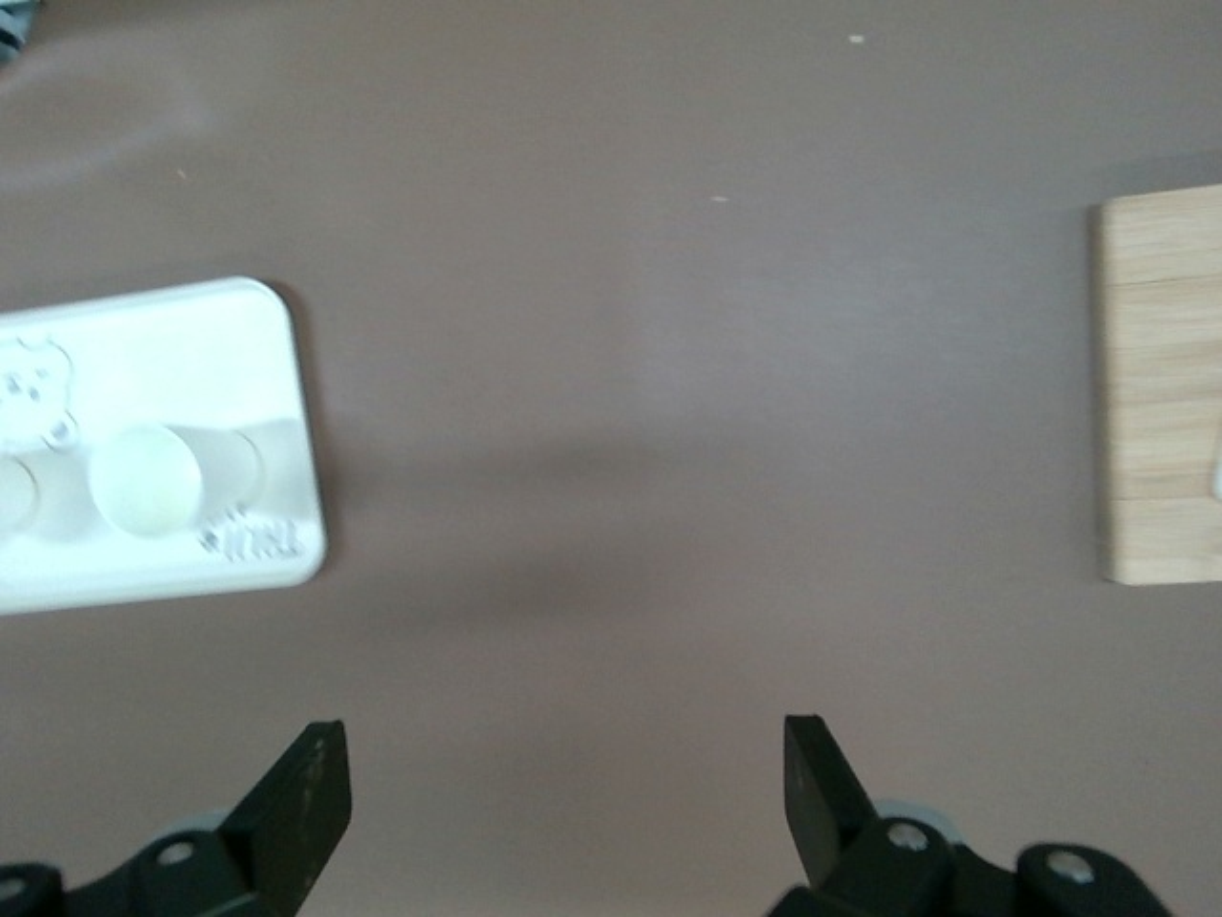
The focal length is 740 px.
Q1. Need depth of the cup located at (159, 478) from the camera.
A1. 0.468 m.

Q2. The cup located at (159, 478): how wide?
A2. 0.068 m.

